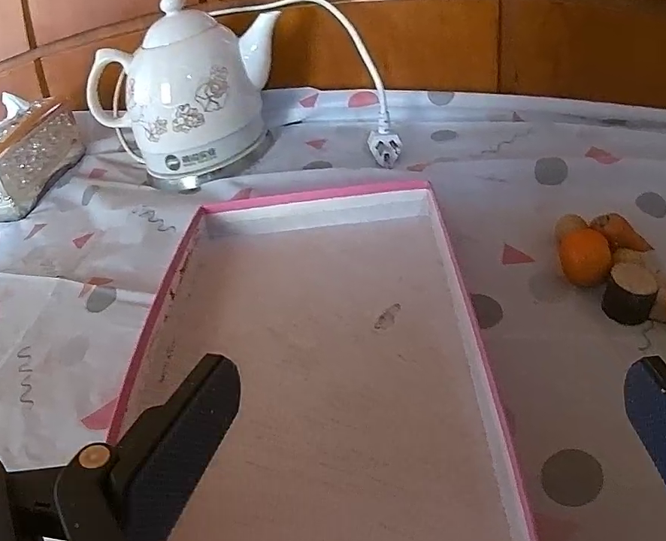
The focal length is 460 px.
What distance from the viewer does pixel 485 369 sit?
0.666 feet

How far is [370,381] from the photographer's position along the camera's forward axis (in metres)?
0.24

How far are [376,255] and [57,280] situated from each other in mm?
288

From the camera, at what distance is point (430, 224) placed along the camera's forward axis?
1.119ft

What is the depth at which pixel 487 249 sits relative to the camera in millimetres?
317

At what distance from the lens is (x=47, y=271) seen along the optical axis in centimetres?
38.6

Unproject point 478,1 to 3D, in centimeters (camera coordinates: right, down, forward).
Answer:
(15.1, -29.9, 43.1)

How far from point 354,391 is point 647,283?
0.619 ft

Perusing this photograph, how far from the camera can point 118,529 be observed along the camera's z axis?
59 mm

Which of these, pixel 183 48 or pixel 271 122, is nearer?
pixel 183 48

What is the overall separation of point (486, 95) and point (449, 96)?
0.141 ft

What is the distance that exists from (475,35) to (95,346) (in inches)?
19.21

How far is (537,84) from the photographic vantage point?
47.5 centimetres

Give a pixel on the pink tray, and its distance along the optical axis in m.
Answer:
(316,374), 0.253 m

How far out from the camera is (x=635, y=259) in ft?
0.85

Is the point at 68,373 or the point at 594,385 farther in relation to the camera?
the point at 68,373

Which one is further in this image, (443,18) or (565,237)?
(443,18)

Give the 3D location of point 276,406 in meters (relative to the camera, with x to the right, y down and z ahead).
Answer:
(-0.032, 0.073, 0.241)
